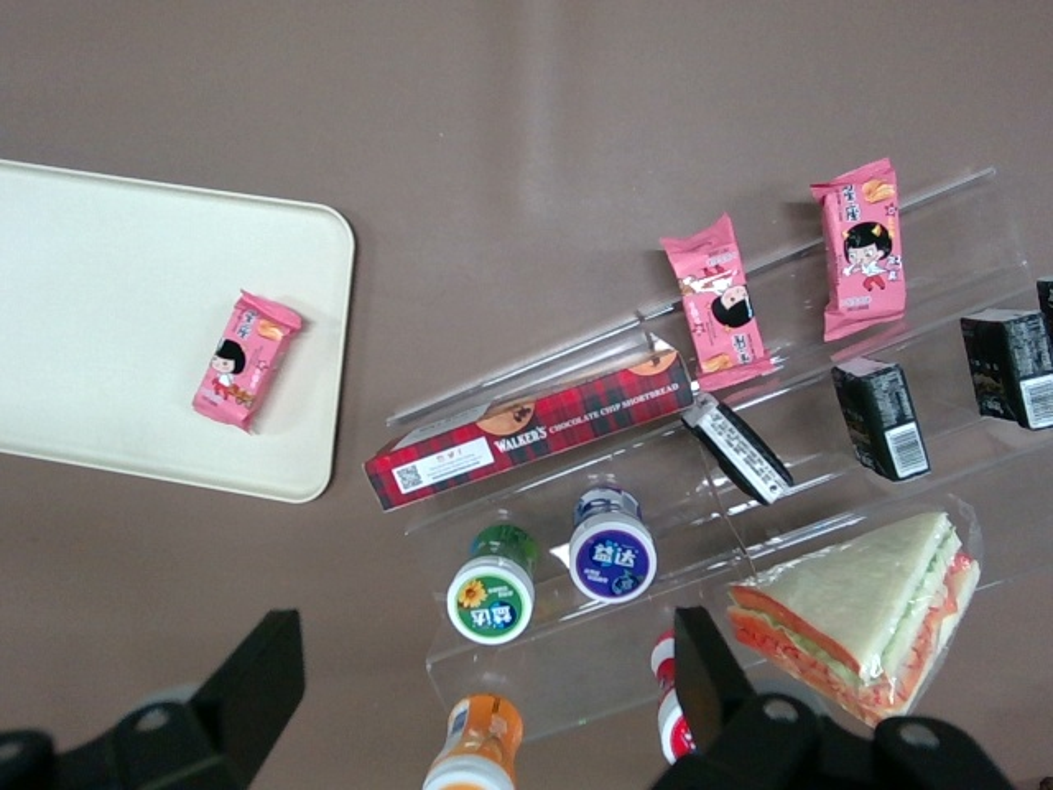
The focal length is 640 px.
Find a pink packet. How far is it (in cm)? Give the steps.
Location: (861, 201)
Edges: (853, 171), (866, 327)
Apparent span = sqrt((866 - 853)^2 + (327 - 171)^2) = 157 px
Actual span: about 11.5 cm
Depth = focal length * actual span / apparent span = 640 * 11.5 / 157 = 46.9 cm
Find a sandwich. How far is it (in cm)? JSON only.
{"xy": [858, 616], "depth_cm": 32.9}
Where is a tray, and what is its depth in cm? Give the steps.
Location: (125, 272)
Edges: (143, 476), (184, 186)
Apparent span = sqrt((184 - 143)^2 + (476 - 186)^2) = 293 px
Actual span: about 27.0 cm
Depth = focal length * actual span / apparent span = 640 * 27.0 / 293 = 59.0 cm
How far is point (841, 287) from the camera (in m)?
0.462
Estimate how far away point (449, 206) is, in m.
0.541
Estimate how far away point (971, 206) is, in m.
0.507
